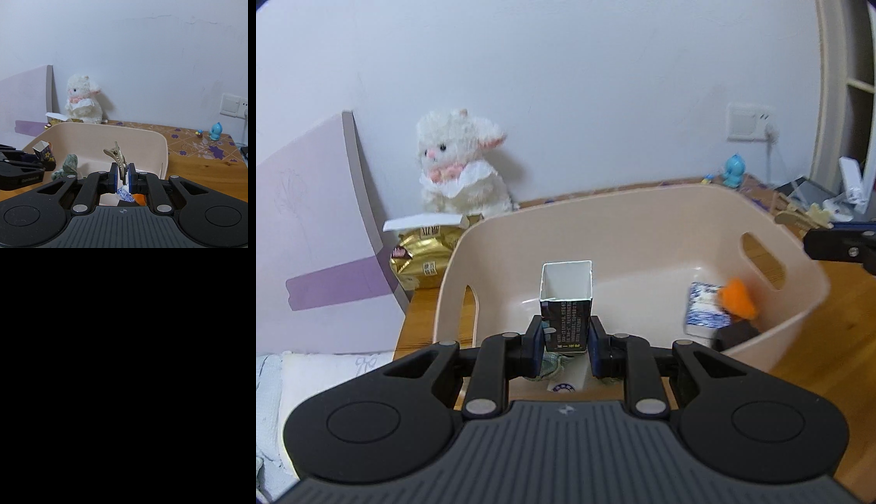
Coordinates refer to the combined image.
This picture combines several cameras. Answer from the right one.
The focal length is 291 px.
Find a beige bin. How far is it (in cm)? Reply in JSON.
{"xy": [644, 232], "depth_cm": 31.7}
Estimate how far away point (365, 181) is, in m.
0.48
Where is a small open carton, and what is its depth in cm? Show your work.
Location: (566, 307)
Edge pixels: (540, 307), (591, 307)
Span in the image = 591 - 540 = 51 px
True span: about 2.4 cm
Distance from the camera = focal length * true span / span in the image = 291 * 2.4 / 51 = 13.7 cm
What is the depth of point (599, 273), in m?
0.34
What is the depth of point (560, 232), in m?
0.30
